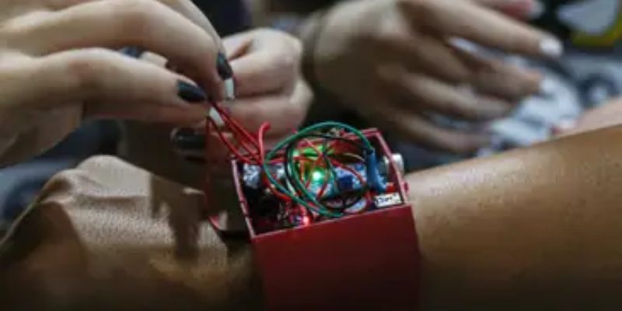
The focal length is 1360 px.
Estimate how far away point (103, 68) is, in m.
0.44
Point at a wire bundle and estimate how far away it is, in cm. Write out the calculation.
Position in the image: (307, 162)
Edges: (211, 125), (383, 186)
Size in the image = √((383 − 211)² + (186 − 125)²) = 182 px
Physical size ≈ 6.3 cm
Distance = focal length × physical size / size in the image = 1360 × 6.3 / 182 = 47.1 cm
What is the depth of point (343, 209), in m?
0.45
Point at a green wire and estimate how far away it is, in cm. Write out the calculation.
Position in the image: (295, 173)
Edges: (286, 194), (337, 122)
Size in the image = √((337 − 286)² + (194 − 122)²) = 88 px
Physical size ≈ 3.1 cm
Distance = focal length × physical size / size in the image = 1360 × 3.1 / 88 = 47.9 cm
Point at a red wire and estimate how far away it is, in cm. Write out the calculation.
Position in the image: (263, 158)
Edges: (259, 127), (281, 199)
Size in the image = √((281 − 259)² + (199 − 127)²) = 75 px
Physical size ≈ 2.8 cm
Distance = focal length × physical size / size in the image = 1360 × 2.8 / 75 = 50.8 cm
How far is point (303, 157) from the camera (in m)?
0.47
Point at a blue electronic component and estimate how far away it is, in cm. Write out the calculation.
Position in the image: (342, 181)
Edges: (309, 189), (384, 176)
Size in the image = √((384 − 309)² + (189 − 176)²) = 76 px
Physical size ≈ 2.6 cm
Distance = focal length × physical size / size in the image = 1360 × 2.6 / 76 = 46.5 cm
